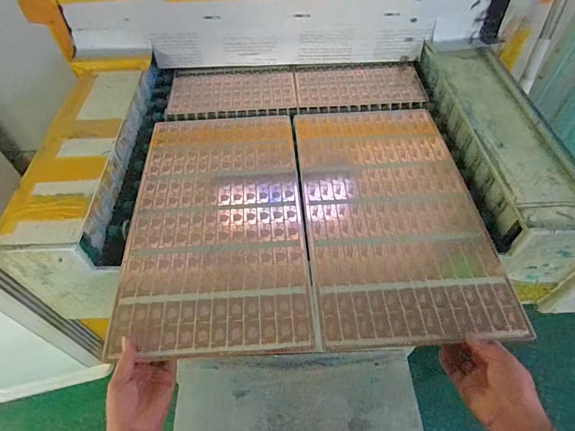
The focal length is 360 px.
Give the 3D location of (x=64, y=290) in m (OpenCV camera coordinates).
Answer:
(-0.389, 0.131, 0.625)

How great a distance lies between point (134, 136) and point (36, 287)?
35.8 centimetres

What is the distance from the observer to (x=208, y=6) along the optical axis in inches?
31.91

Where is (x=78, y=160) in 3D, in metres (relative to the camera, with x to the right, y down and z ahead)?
(-0.373, -0.097, 0.638)

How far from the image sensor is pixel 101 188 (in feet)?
2.028

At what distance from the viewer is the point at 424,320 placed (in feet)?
1.765

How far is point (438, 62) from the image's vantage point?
83.5 centimetres

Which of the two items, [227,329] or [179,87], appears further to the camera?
[179,87]

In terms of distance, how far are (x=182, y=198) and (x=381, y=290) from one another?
38.1 centimetres

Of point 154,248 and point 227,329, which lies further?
point 154,248

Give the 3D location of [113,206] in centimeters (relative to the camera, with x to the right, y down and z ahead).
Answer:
(-32.8, -1.7, 67.7)

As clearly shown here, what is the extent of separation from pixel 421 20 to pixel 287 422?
40.02 inches

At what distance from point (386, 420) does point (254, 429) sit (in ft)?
1.038

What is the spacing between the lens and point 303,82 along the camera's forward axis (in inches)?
35.28

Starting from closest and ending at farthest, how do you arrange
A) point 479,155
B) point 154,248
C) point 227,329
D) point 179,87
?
point 227,329 → point 154,248 → point 479,155 → point 179,87

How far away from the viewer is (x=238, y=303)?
1.815 ft

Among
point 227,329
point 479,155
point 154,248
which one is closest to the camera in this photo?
point 227,329

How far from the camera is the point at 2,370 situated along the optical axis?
1.345 m

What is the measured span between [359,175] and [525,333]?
36.2 cm

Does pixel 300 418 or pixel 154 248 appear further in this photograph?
pixel 300 418

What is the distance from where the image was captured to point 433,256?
1.980 feet

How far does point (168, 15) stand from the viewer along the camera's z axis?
32.13 inches

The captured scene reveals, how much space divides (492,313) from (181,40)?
0.855 meters
